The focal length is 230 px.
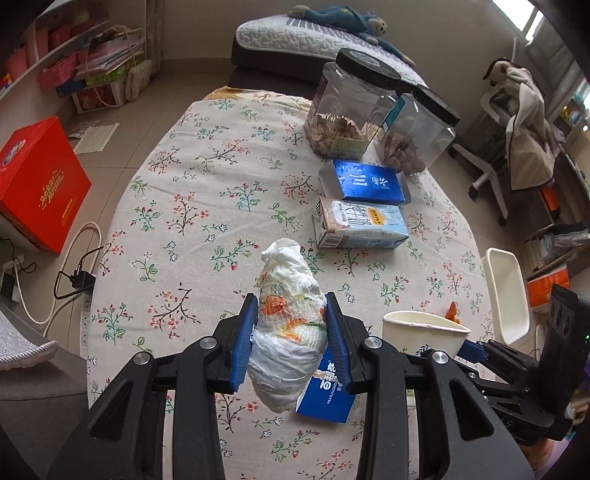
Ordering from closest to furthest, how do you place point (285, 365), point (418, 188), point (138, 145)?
point (285, 365), point (418, 188), point (138, 145)

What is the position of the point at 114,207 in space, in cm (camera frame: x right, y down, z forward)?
(-49.1, -10.3, 49.0)

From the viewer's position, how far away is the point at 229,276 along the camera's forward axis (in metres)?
0.23

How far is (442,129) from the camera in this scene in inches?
10.51

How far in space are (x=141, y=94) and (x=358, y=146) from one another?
1.07m

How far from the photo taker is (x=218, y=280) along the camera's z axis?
0.737 feet

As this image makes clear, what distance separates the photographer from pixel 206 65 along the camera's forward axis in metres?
0.85

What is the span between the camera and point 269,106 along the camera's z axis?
354 millimetres

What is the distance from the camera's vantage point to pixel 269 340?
0.303 feet

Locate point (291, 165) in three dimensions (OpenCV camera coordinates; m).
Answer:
(0.001, -0.114, 0.315)

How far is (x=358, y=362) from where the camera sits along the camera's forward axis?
70mm

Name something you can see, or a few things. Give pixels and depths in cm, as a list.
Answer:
- crumpled white tissue wad (290, 325): 9.5 cm

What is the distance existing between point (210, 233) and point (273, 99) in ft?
0.95

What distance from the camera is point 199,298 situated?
0.21m

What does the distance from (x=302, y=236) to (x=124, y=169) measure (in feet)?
2.11

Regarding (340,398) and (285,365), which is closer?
(285,365)

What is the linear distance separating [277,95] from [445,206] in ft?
1.32

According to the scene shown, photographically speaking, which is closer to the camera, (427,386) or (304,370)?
(427,386)
